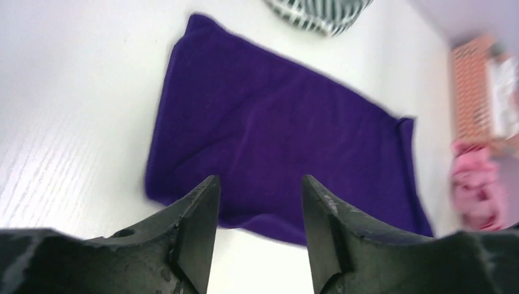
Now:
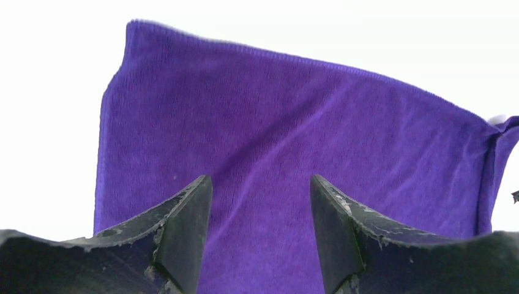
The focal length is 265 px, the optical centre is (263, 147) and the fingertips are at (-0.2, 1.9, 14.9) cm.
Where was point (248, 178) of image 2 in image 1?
[252, 112]
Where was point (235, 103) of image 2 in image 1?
[243, 69]
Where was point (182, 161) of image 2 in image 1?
[212, 97]
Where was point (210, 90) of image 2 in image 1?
[229, 59]
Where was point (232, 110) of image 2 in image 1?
[241, 73]
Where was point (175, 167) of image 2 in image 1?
[208, 99]
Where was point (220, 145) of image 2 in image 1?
[235, 92]
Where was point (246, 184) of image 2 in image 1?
[251, 115]
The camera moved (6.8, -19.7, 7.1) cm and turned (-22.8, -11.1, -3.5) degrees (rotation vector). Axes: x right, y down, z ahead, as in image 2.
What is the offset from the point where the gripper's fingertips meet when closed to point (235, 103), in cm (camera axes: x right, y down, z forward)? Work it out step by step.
Same point in image 1: (243, 69)
Lens distortion: small
Corrected for the turn = (243, 69) rotated by (22.8, 11.1, 3.5) degrees = (306, -70)
Disparity in y = -70 − 103 = -173 px
Pixels from centre = -70 − 147 = -217 px
Depth = (focal length × move down − pixels from centre × move ahead) / disparity = (265 × (-19.7) − (-217) × 7.1) / (-173) = (-5220.5 − (-1540.7)) / (-173) = -3679.8 / (-173) = 21.3 cm
Right of the camera = (x − centre x) × depth / focal length = (235 − 263) × 21.3 / 265 = -2.3 cm
Down from the camera = (y − centre y) × depth / focal length = (103 − 147) × 21.3 / 265 = -3.5 cm
Offset = (right, down, depth) − fingertips = (-2.3, -3.5, 21.3) − (-0.2, 1.9, 14.9) = (-2.1, -5.4, 6.4) cm
Between the fingers? no
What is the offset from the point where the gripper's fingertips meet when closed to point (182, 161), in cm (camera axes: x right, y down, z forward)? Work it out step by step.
Same point in image 1: (212, 97)
Lens distortion: small
Corrected for the turn = (212, 97) rotated by (22.8, 11.1, 3.5) degrees = (268, -28)
Disparity in y = -28 − 161 = -189 px
Pixels from centre = -28 − 147 = -175 px
Depth = (focal length × move down − pixels from centre × move ahead) / disparity = (265 × (-19.7) − (-175) × 7.1) / (-189) = (-5220.5 − (-1242.5)) / (-189) = -3978 / (-189) = 21.0 cm
Right of the camera = (x − centre x) × depth / focal length = (182 − 263) × 21.0 / 265 = -6.4 cm
Down from the camera = (y − centre y) × depth / focal length = (161 − 147) × 21.0 / 265 = 1.1 cm
Offset = (right, down, depth) − fingertips = (-6.4, 1.1, 21.0) − (-0.2, 1.9, 14.9) = (-6.2, -0.8, 6.1) cm
Between the fingers? no
